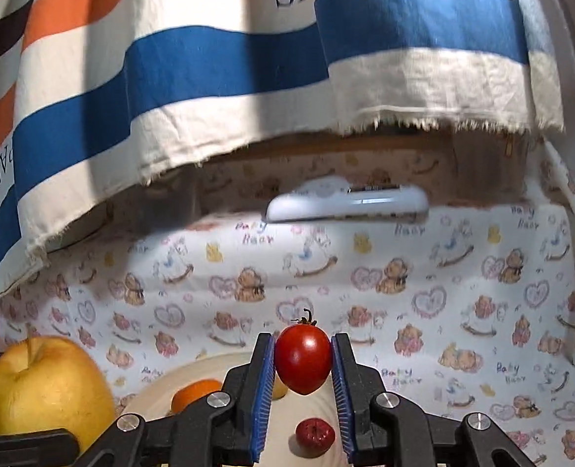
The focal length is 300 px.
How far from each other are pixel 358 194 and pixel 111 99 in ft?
0.782

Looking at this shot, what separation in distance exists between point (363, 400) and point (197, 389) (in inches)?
6.61

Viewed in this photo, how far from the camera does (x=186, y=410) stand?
69 mm

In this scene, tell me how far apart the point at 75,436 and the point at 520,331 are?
366 millimetres

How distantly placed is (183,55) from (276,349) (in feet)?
0.679

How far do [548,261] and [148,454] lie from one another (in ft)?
1.157

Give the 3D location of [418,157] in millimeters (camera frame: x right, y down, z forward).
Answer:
(160, -97, 344)

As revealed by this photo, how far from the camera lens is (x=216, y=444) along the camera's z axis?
0.062 m

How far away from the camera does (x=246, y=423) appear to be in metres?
0.068

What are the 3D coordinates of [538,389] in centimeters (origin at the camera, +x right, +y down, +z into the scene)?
(25.2, 15.0, 19.3)

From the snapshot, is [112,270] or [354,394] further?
[112,270]

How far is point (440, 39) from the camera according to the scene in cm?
14.9

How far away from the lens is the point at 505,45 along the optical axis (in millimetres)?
141

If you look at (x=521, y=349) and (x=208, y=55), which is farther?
(x=521, y=349)

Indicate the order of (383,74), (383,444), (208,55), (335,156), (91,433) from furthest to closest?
(335,156) > (208,55) > (383,74) > (91,433) > (383,444)

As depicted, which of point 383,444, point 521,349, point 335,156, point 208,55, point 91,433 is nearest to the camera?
point 383,444

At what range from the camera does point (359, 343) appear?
0.913ft

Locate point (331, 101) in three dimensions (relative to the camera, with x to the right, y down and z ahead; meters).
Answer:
(0.040, -0.127, 0.267)

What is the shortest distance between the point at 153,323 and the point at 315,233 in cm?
20.0

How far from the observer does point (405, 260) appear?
25.1cm

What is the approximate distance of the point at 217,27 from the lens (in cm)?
20.5

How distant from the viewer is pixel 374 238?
247 mm

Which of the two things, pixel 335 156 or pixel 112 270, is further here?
pixel 335 156
